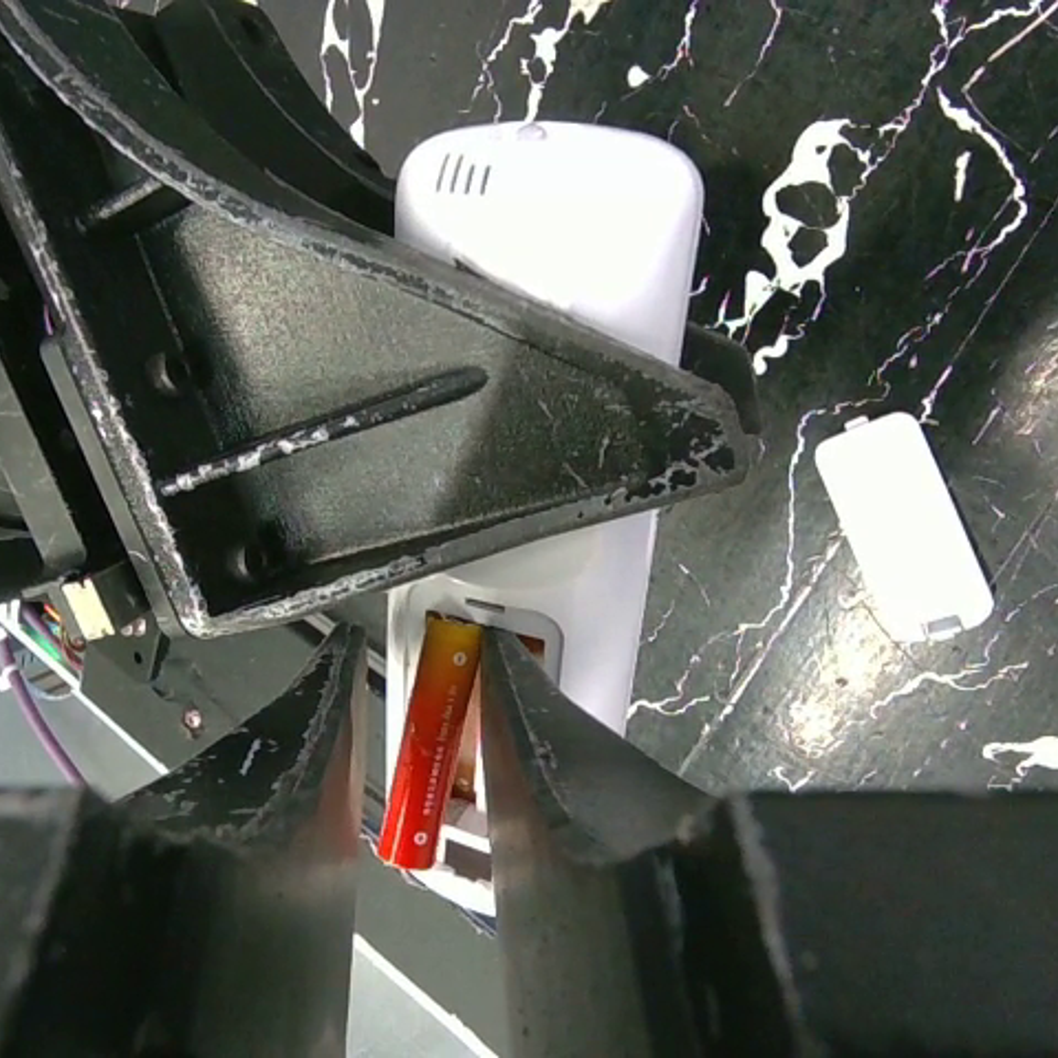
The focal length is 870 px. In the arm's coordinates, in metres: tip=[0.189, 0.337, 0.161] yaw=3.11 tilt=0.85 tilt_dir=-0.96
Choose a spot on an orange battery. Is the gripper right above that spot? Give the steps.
Orange battery: at (450, 655)
Spot straight below the gripper: (425, 650)
Offset right in the picture ≈ 0.005 m
Offset up in the picture ≈ 0.000 m
Picture right, in the arm's axes = (cos(yaw), sin(yaw)) = (cos(3.11), sin(3.11)) = (-1.000, 0.032)
Picture up, in the arm's axes = (-sin(yaw), cos(yaw)) = (-0.032, -1.000)
Move = offset right · picture right + offset up · picture up = 0.005 · (-1.000, 0.032) + 0.000 · (-0.032, -1.000) = (-0.005, 0.000) m
Target = tip + move = (0.189, 0.337) + (-0.005, 0.000) = (0.184, 0.337) m
Length of the move = √((-0.005)² + 0.000²) = 0.005 m
Lined up (within 0.02 m)? 0.005 < 0.02, so yes
